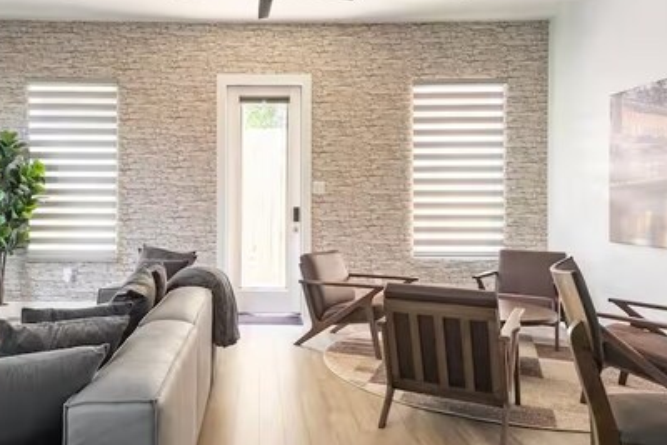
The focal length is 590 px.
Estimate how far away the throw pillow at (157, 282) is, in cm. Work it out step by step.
Opposite edges: (147, 262), (161, 301)
Real size ≈ 21.9 cm
Apparent size = √((161 - 147)² + (301 - 262)²) = 41 px
Distance from the camera = focal length × real size / apparent size = 590 × 21.9 / 41 = 315.1 cm
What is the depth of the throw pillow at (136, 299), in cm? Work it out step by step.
Opposite edges: (150, 268), (126, 336)
Real size ≈ 33.4 cm
Apparent size = √((150 - 126)² + (336 - 268)²) = 72 px
Distance from the camera = focal length × real size / apparent size = 590 × 33.4 / 72 = 273.7 cm
